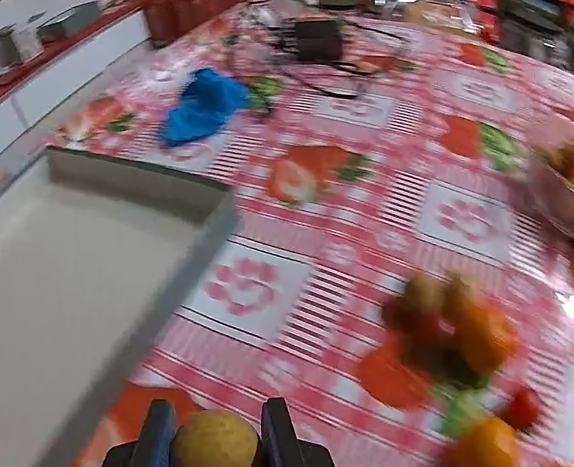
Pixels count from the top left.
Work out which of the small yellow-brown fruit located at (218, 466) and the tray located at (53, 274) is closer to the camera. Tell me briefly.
Closer: the small yellow-brown fruit

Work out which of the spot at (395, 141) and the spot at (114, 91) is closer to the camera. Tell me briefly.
Closer: the spot at (395, 141)

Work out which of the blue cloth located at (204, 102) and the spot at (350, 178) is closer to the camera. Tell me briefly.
Closer: the spot at (350, 178)

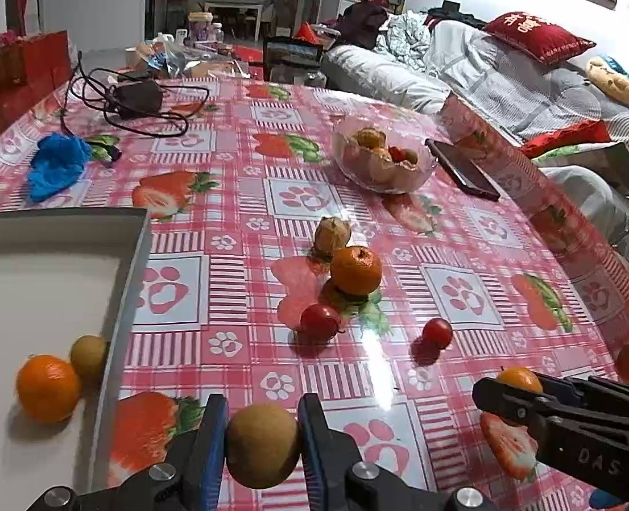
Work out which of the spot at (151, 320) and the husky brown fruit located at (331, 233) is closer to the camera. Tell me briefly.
Closer: the spot at (151, 320)

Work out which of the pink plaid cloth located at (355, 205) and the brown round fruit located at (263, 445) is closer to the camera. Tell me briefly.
Closer: the brown round fruit

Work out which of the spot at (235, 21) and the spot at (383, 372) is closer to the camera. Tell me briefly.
Closer: the spot at (383, 372)

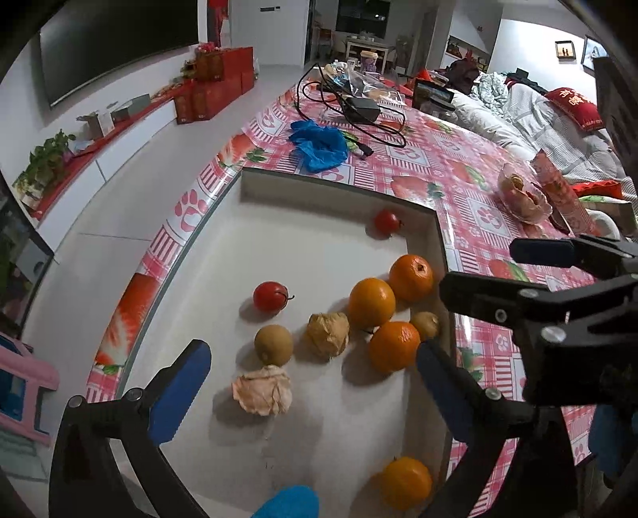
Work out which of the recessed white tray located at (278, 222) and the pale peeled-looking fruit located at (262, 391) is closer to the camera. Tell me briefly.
Closer: the pale peeled-looking fruit

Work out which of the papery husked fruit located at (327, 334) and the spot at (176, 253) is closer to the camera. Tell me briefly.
Closer: the papery husked fruit located at (327, 334)

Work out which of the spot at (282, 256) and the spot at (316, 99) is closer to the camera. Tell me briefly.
Closer: the spot at (282, 256)

